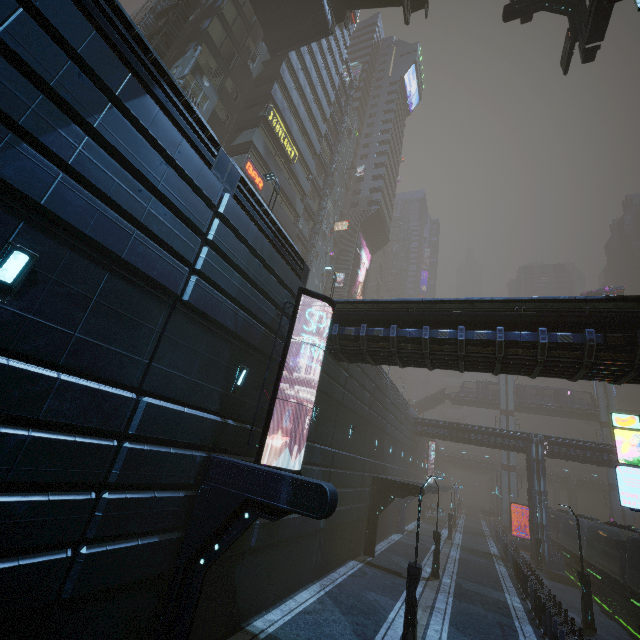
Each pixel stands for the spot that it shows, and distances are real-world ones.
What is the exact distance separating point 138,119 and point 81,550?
338 inches

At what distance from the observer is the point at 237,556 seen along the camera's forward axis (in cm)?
1018

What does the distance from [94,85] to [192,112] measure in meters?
2.93

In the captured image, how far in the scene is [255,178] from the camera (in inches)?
1022

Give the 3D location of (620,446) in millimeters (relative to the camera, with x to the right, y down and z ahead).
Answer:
(10792, 4543, 11492)

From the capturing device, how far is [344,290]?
49.4 m

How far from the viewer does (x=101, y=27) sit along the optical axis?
256 inches

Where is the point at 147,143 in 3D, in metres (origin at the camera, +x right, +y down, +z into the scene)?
(-3.74, -3.83, 6.94)

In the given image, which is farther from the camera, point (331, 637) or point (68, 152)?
point (331, 637)

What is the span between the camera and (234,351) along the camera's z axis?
9906mm

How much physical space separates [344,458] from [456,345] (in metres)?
9.56

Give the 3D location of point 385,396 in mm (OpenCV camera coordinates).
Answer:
(5562, 6496, 27172)

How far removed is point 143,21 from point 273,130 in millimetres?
12217

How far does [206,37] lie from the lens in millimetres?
23031

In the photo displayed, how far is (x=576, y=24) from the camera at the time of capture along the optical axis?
16.1 meters

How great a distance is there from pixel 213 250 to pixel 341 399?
450 inches

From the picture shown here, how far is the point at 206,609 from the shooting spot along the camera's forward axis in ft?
29.5

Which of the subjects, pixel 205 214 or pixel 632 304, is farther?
pixel 632 304

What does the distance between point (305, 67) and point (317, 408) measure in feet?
118

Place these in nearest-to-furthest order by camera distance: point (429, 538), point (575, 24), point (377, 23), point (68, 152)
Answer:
point (68, 152), point (575, 24), point (429, 538), point (377, 23)

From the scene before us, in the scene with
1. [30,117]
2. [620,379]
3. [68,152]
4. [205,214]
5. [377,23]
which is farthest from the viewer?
[377,23]

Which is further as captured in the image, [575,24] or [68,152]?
[575,24]

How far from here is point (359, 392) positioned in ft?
66.9
